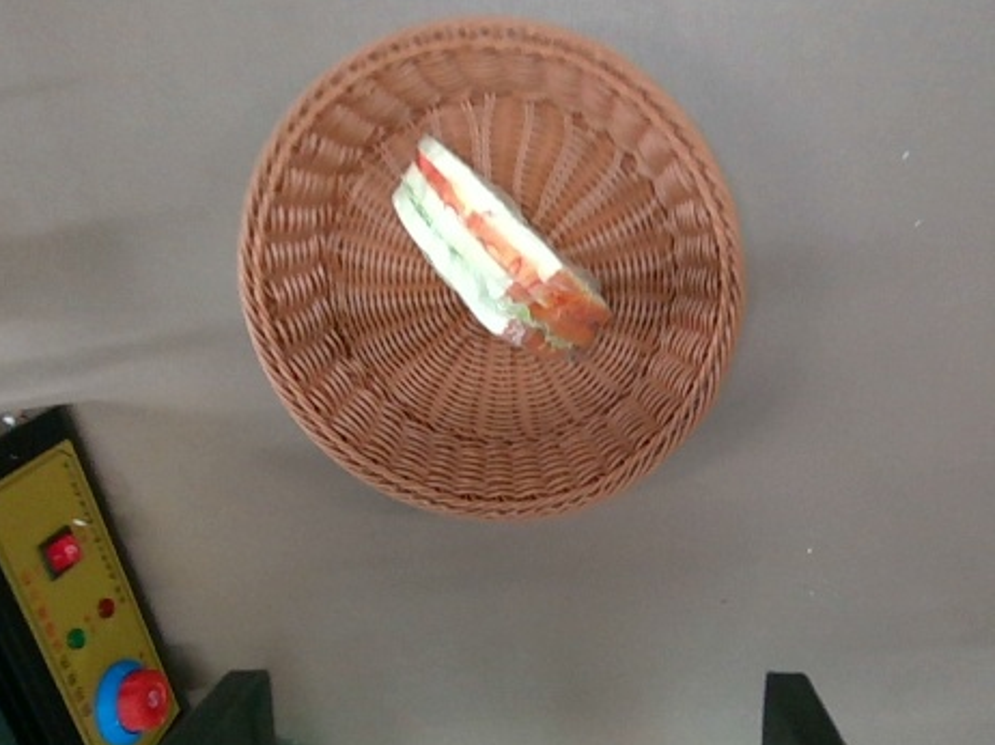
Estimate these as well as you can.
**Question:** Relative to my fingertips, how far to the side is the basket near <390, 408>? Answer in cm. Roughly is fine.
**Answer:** Roughly 12 centimetres left for the basket near <390, 408>.

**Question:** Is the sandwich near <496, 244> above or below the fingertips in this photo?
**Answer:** In the photo, the sandwich near <496, 244> is above the fingertips.

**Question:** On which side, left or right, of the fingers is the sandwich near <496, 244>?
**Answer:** left

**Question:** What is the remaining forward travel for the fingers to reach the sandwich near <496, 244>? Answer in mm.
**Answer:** Estimated 283 millimetres.

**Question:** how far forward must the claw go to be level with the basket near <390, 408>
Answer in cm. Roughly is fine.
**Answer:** Around 39 centimetres to go.

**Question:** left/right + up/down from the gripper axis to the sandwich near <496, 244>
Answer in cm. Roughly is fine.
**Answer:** Move 3 centimetres left and 10 centimetres up.

